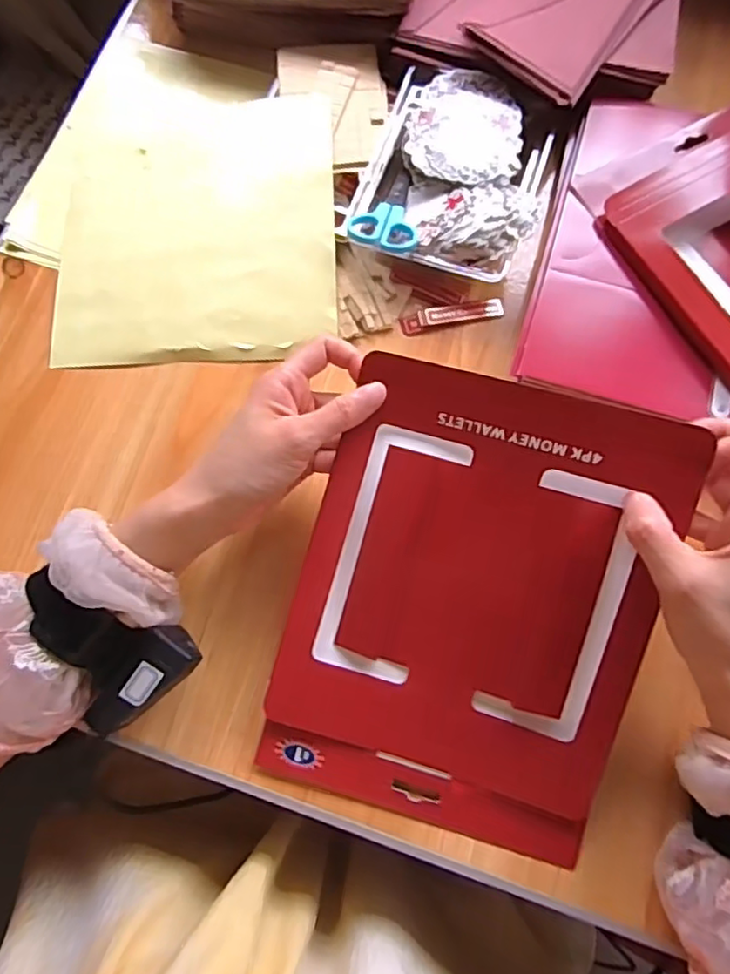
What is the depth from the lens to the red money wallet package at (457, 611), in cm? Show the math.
Edge pixels: (545, 388), (411, 817)
True span across the view ≈ 25.7 cm
Span in pixels = sqrt((545 - 411)^2 + (817 - 388)^2) = 449 px
Focal length ≈ 620 px
Depth = focal length * true span / span in pixels = 620 * 25.7 / 449 = 35.5 cm
